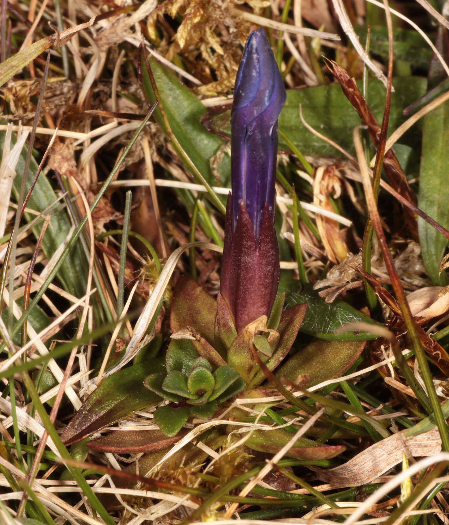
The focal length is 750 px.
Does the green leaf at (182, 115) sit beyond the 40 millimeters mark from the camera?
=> Yes.
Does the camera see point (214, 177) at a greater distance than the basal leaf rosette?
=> Yes.
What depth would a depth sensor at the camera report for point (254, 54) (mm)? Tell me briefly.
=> Estimated at 74 millimeters.
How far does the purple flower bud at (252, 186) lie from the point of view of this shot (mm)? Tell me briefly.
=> Looks like 79 millimeters.
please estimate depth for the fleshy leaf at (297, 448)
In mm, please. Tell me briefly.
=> About 79 millimeters from the camera.
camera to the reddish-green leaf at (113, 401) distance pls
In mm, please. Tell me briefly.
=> That's 86 millimeters.
